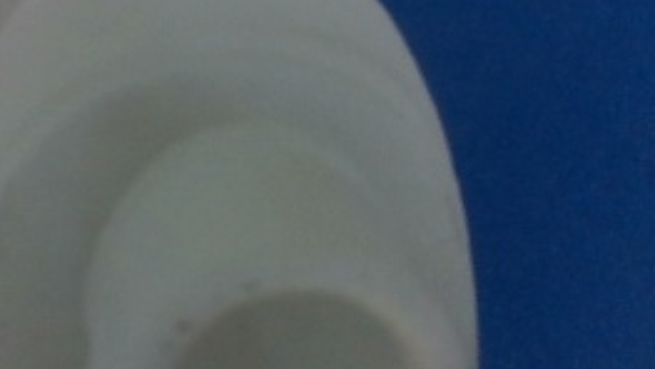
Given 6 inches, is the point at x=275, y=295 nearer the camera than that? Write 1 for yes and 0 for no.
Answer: 1
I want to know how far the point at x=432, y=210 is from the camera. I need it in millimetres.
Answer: 174 millimetres.
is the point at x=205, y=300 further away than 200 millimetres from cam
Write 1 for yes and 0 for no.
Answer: 0
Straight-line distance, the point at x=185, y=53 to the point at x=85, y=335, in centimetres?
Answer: 4.0 centimetres.
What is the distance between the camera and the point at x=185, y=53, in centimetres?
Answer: 13.7 centimetres.
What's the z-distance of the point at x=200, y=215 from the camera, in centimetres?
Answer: 11.7 centimetres.
